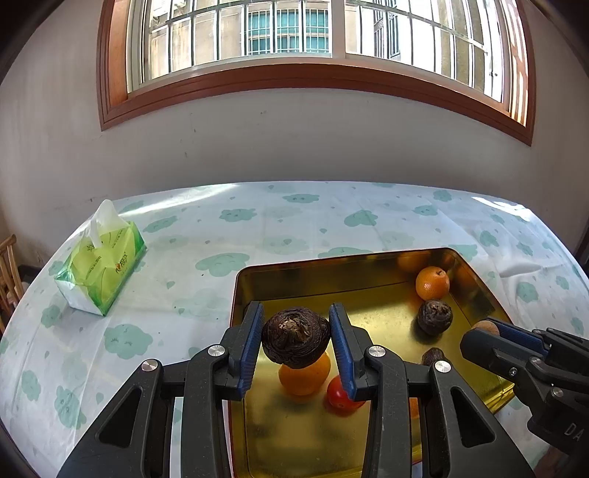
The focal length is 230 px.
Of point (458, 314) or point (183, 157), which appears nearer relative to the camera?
point (458, 314)

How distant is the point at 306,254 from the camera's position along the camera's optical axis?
28.8 centimetres

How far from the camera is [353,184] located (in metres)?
0.47

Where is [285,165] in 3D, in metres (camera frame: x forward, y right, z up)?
(0.573, -0.028, 0.224)

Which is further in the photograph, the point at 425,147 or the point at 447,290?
the point at 425,147

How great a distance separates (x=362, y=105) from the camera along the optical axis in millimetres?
469

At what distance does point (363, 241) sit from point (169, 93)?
612mm

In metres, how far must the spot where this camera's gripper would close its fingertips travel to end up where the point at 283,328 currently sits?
0.03

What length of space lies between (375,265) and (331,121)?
17.37 inches

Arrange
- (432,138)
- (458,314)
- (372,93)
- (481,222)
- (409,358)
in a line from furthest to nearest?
(432,138) > (372,93) > (481,222) > (458,314) > (409,358)

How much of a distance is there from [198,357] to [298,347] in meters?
0.05

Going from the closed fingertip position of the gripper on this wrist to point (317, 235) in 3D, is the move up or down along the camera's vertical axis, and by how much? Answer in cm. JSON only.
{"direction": "up", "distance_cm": 5.4}

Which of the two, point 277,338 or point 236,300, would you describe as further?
point 236,300

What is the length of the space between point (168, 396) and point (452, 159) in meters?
0.77

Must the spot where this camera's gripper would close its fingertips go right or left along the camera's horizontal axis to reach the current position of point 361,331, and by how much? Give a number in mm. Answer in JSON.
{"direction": "right", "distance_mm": 30}

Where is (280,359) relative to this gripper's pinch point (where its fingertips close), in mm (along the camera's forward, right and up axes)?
(-27, -7, -20)

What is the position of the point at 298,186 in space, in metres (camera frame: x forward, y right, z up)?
(0.461, 0.007, 0.131)

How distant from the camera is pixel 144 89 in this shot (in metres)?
0.44

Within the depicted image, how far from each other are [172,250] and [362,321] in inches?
10.62

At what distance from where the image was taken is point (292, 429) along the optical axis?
0.412ft

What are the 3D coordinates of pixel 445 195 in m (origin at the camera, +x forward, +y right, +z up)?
(0.455, 0.365, 0.133)

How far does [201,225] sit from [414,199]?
41.7 centimetres

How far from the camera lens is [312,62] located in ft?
1.39

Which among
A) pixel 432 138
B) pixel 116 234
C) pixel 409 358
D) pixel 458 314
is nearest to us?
pixel 409 358

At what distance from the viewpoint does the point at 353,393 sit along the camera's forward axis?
6.5 centimetres

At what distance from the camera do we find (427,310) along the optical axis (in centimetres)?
18.3

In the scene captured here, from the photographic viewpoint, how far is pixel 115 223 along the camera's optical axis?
227 millimetres
